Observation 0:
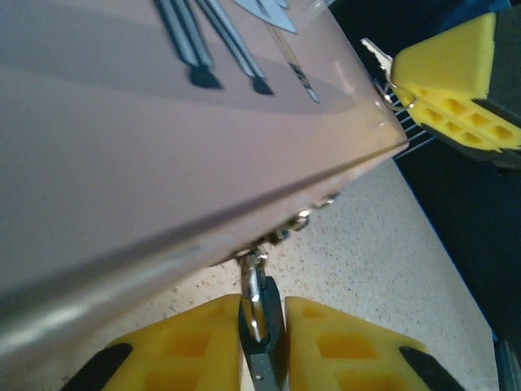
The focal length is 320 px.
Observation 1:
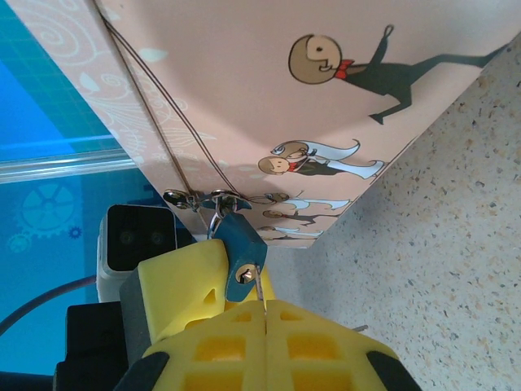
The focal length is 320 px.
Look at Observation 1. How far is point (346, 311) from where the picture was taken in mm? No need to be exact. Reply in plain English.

Relative to the camera, point (346, 311) sits at a depth of 305 mm.

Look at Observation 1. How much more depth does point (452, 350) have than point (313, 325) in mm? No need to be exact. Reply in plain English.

Relative to the camera, point (452, 350) is deeper than point (313, 325) by 98 mm.

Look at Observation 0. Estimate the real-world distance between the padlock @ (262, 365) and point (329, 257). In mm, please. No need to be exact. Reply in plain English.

The estimated distance from point (329, 257) to the padlock @ (262, 365) is 159 mm.

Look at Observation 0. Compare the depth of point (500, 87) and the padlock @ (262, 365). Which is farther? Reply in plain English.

Between point (500, 87) and the padlock @ (262, 365), the one lying at greater depth is point (500, 87).

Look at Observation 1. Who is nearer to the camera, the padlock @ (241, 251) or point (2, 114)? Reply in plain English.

Of the padlock @ (241, 251) and point (2, 114), the shallower in depth is the padlock @ (241, 251).

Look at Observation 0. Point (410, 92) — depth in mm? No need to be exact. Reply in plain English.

From the lens, point (410, 92) is about 146 mm away.

